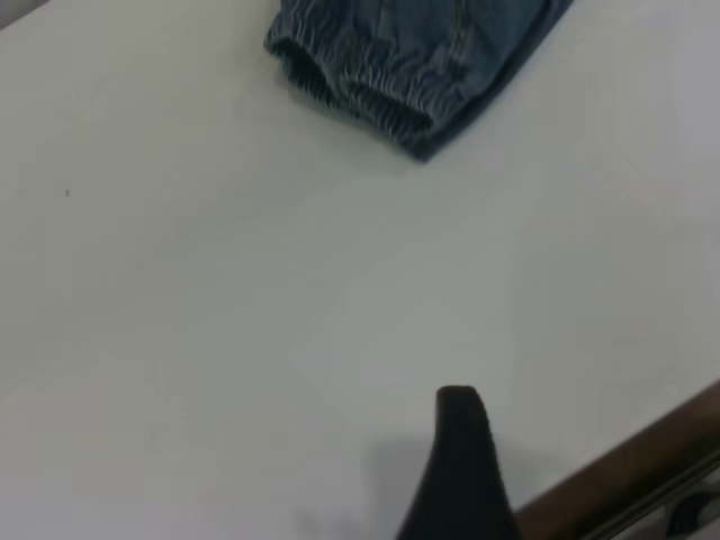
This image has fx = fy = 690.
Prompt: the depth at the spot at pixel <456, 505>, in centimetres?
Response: 8.8

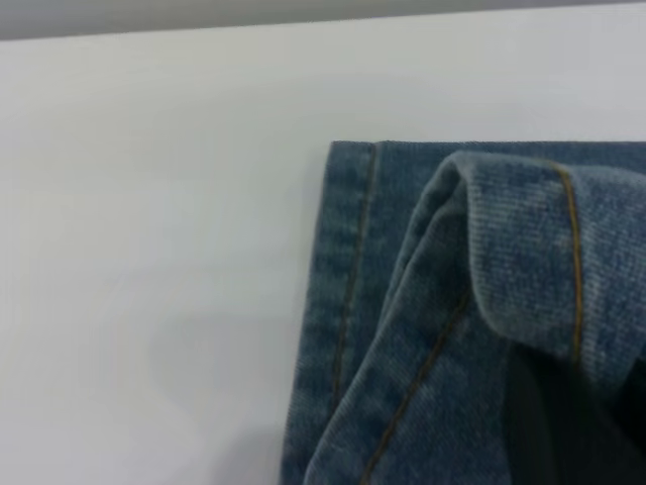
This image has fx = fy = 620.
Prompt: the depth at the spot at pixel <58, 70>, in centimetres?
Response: 30.4

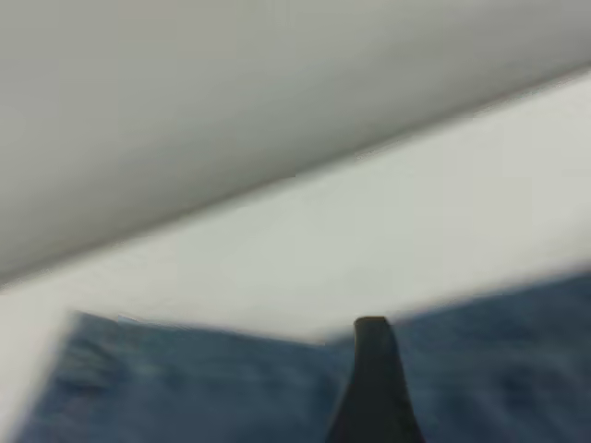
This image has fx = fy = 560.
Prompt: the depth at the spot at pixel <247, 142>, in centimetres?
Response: 36.8

